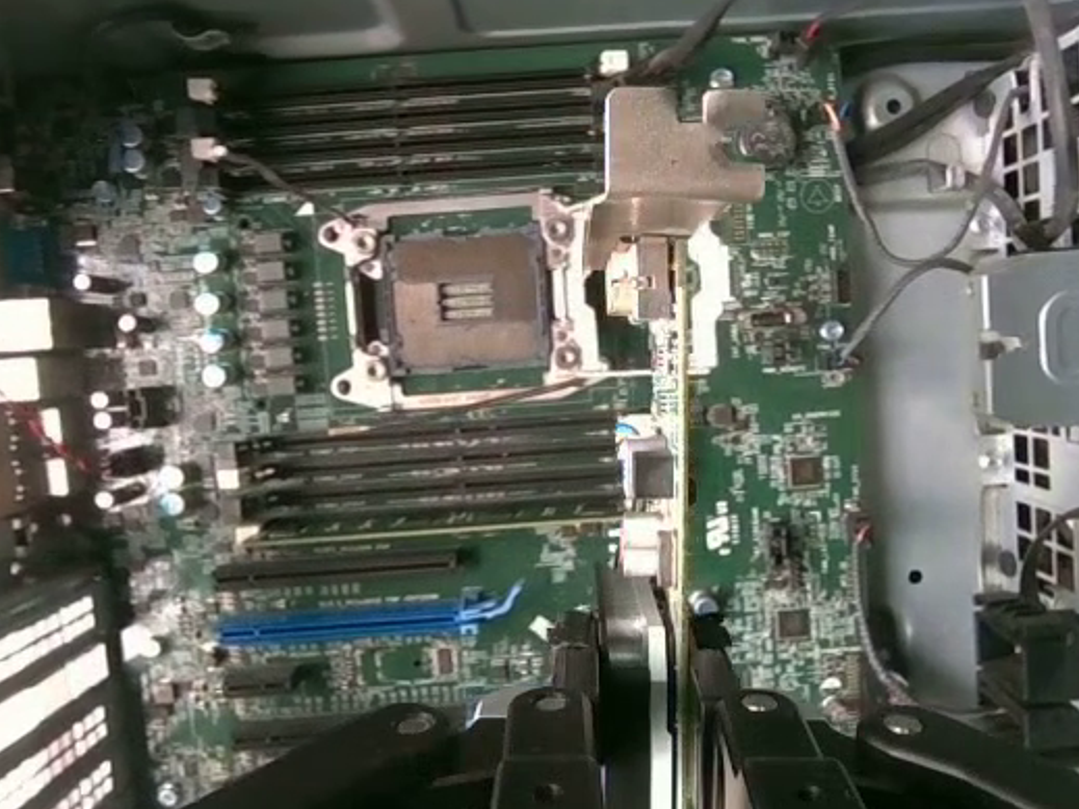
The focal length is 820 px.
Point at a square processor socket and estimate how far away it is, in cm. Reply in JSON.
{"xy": [443, 294], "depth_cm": 30.1}
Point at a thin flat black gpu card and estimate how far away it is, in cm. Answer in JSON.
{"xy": [651, 614], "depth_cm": 14.2}
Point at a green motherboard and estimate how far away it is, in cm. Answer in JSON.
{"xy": [768, 448], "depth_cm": 30.8}
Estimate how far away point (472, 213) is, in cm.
30.0
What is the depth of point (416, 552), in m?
0.304
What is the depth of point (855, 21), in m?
0.298
